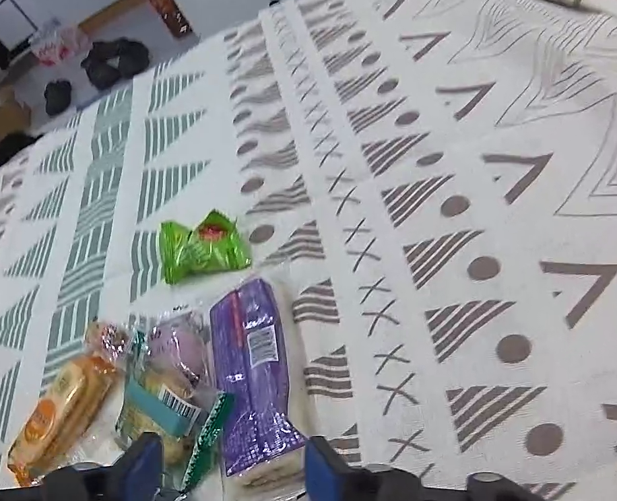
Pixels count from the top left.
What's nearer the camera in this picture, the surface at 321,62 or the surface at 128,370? the surface at 128,370
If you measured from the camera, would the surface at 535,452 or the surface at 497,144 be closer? the surface at 535,452
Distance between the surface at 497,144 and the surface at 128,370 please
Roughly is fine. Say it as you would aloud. twenty-seven centimetres
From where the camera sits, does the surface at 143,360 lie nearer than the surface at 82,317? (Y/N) Y
